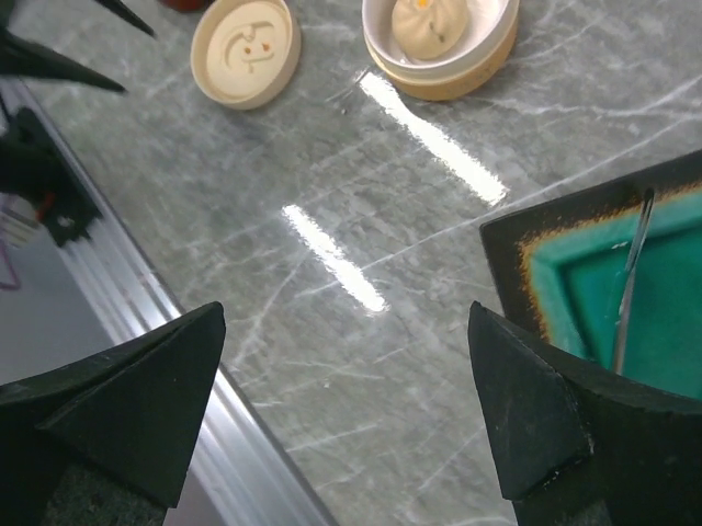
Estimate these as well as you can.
(1) Quick one: depth of the round cream bowl near x=464, y=68?
Solution: about 307 millimetres
(2) Tool tip moves 710 millimetres along its heading. Still short of the lid near x=245, y=54 afterwards? Return a boolean.
Solution: false
(3) What direction, left or right, puts the gripper in line with the lid near x=245, y=54?
Solution: left
(4) Please say if the round cream bowl near x=464, y=68 is on the left or right of the tool.
Solution: right
